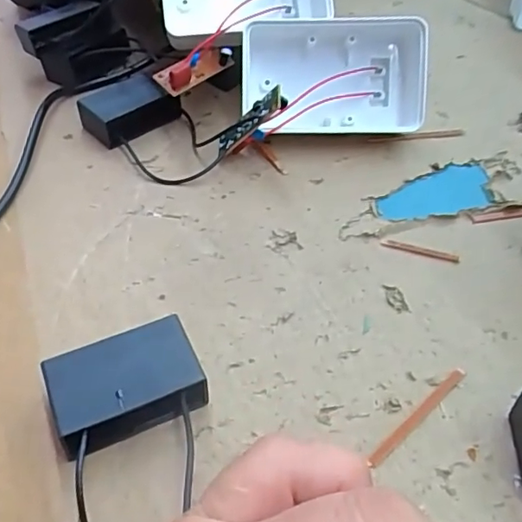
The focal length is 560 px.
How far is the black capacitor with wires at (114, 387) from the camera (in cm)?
18.5
